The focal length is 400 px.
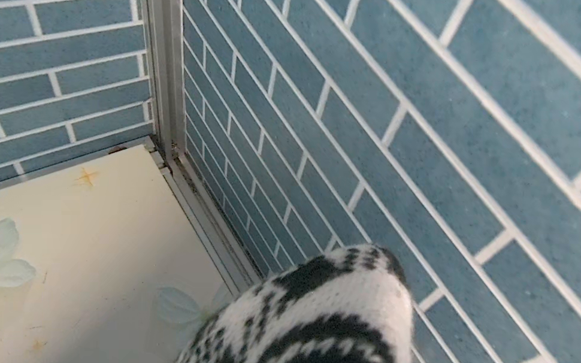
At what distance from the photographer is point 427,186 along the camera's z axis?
0.250 m

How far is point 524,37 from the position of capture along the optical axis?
163 mm

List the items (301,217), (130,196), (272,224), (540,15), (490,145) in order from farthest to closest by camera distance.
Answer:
(130,196)
(272,224)
(301,217)
(490,145)
(540,15)

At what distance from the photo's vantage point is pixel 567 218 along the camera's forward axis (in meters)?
0.175

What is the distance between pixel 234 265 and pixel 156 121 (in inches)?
8.76

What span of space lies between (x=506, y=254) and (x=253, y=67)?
10.75 inches

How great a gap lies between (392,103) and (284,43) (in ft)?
0.397

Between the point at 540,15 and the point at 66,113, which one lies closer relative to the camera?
the point at 540,15

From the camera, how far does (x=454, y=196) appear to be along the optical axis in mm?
234

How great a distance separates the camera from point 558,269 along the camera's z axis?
0.189 meters

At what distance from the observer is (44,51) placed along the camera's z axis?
1.563 feet

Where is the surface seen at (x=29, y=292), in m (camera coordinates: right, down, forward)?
(-0.280, 0.113, 0.518)

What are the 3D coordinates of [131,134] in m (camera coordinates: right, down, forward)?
(-0.221, -0.065, 0.640)

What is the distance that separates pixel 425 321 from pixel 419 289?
0.093ft

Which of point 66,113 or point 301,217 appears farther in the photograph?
point 66,113

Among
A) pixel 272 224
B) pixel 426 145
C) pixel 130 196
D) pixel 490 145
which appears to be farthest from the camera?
pixel 130 196

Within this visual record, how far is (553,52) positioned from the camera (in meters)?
0.154

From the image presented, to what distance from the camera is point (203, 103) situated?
0.531 meters

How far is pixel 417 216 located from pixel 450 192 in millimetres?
39

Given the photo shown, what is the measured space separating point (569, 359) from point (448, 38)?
17.9 cm

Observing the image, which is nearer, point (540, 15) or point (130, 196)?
point (540, 15)

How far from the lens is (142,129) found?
645 millimetres

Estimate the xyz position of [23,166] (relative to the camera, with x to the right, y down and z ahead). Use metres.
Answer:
(-0.326, -0.019, 0.586)
